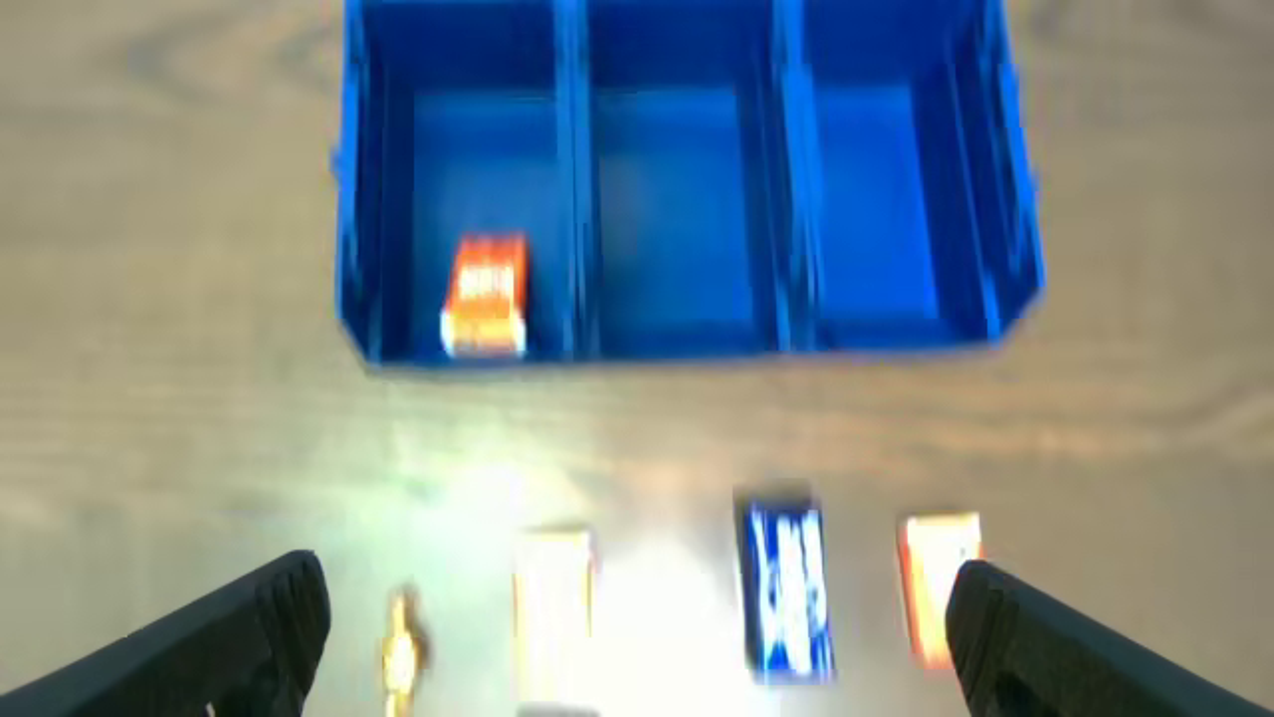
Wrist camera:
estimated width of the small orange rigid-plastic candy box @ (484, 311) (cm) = 3.3
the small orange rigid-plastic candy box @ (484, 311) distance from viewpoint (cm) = 28.0
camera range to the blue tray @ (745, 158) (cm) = 33.6
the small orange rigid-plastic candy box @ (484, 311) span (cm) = 5.3
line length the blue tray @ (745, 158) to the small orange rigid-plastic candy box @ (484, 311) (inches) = 6.3
